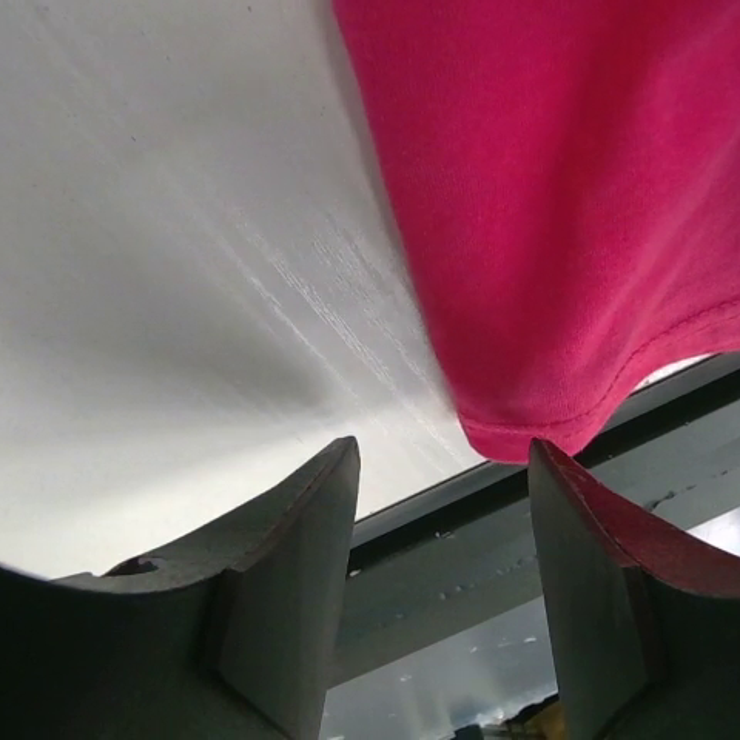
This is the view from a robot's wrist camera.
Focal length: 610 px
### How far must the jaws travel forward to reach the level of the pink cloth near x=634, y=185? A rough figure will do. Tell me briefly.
Close to 1 cm.

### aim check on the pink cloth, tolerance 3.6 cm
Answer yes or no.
No.

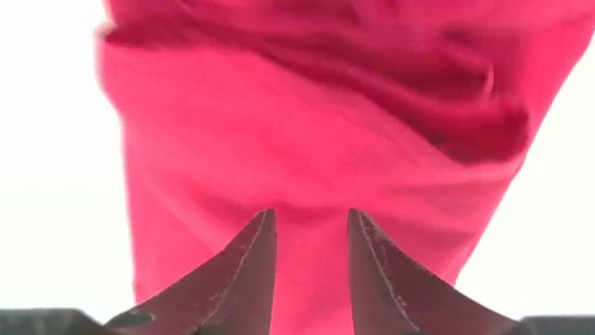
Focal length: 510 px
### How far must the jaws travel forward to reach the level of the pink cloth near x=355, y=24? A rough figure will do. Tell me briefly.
Close to 6 cm.

